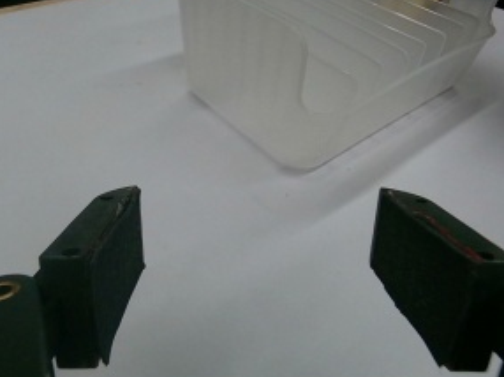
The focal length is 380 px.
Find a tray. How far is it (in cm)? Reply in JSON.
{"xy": [340, 69], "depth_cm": 32.0}
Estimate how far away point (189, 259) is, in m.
0.200
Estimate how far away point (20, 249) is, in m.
0.198
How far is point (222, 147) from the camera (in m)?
0.261
